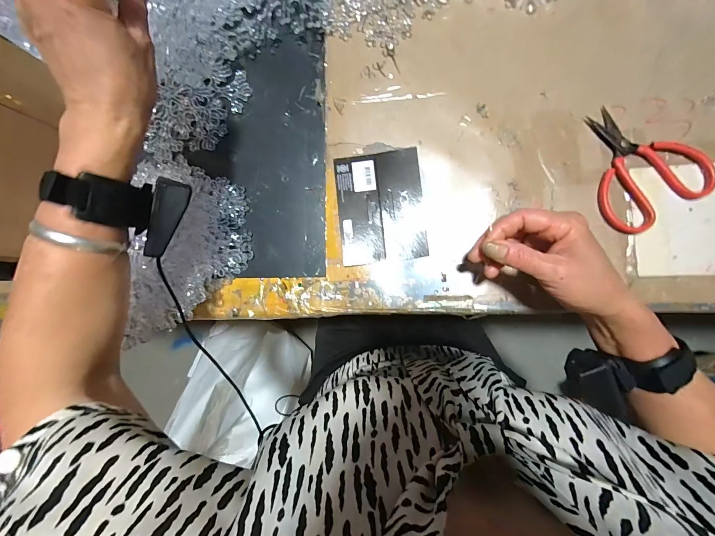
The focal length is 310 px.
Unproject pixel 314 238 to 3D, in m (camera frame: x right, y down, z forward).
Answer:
(-0.051, -0.035, 0.365)

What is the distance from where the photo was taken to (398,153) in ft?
1.179

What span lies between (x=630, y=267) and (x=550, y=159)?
0.459 ft

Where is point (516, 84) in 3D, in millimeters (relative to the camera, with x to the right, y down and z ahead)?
(181, -209, 348)

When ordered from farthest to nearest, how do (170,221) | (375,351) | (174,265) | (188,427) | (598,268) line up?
(188,427), (375,351), (174,265), (170,221), (598,268)

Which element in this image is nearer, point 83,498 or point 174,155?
point 83,498

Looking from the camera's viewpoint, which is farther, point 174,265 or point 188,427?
point 188,427

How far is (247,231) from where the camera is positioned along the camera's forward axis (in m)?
0.374

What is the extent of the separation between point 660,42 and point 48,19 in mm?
542

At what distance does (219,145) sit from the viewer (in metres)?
0.391

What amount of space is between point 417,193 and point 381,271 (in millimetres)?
100

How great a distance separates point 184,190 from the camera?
0.273m

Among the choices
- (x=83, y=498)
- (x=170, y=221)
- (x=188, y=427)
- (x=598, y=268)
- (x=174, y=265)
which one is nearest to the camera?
(x=83, y=498)

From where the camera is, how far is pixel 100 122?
0.708 feet

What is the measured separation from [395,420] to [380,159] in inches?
10.92

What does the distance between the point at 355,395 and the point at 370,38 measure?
0.403 metres

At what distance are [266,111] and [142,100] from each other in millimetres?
180

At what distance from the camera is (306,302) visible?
0.364 metres

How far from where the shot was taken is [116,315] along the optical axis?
0.248m

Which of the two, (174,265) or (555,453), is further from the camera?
(174,265)

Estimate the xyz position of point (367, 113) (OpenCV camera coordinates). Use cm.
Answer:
(1.3, -18.6, 36.8)

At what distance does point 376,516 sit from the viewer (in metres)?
0.174

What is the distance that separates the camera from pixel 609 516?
16.4cm
